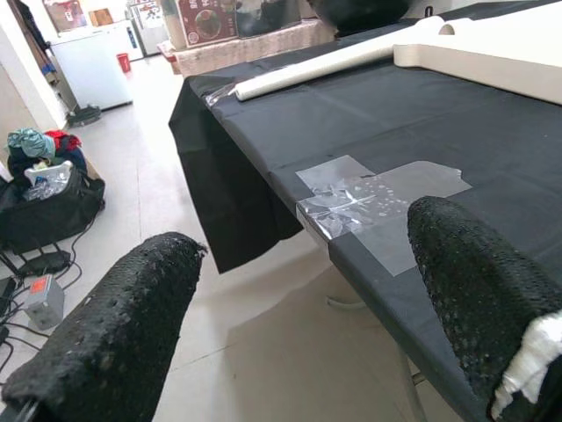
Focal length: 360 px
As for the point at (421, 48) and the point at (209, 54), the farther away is the point at (209, 54).
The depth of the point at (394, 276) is 8 inches.
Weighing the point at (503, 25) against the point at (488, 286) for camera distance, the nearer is the point at (488, 286).
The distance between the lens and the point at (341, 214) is 10 inches.
